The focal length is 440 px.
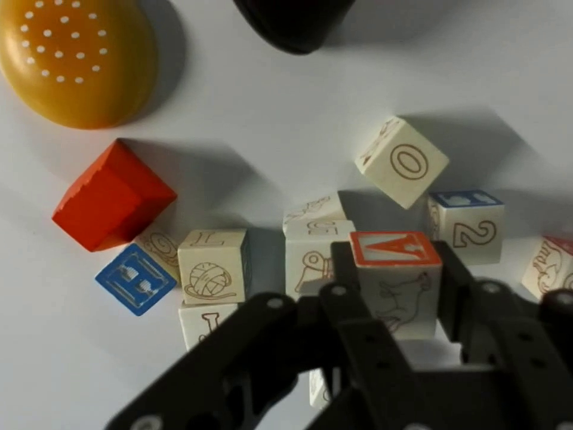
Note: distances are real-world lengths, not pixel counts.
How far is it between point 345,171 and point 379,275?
0.094 metres

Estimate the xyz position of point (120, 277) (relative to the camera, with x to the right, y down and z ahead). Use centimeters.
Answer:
(-8.0, 3.0, 21.7)

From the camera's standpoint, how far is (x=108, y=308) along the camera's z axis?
0.261 meters

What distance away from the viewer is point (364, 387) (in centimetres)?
8.1

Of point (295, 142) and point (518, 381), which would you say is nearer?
point (518, 381)

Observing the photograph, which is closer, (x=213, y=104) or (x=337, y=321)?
(x=337, y=321)

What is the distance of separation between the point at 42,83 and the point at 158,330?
14.5 centimetres

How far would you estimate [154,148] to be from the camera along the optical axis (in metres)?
0.229

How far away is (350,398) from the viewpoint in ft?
0.283

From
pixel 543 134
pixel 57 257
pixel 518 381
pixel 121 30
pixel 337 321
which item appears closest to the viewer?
pixel 518 381

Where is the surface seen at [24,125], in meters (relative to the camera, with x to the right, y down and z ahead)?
(-0.131, -0.045, 0.228)

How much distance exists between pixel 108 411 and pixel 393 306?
0.732 feet

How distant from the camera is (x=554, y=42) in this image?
206 millimetres

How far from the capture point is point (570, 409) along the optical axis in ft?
0.233

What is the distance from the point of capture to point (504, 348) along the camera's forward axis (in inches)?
3.57

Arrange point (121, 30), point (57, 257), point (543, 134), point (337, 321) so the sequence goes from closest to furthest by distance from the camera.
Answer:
point (337, 321), point (121, 30), point (543, 134), point (57, 257)

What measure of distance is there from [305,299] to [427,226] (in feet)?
0.414

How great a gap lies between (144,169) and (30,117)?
61mm

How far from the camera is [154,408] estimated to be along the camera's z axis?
85 millimetres

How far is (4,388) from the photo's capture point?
281mm

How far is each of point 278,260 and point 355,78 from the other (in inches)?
4.18

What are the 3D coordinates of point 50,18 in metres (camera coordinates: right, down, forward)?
(-0.100, -0.084, 0.193)
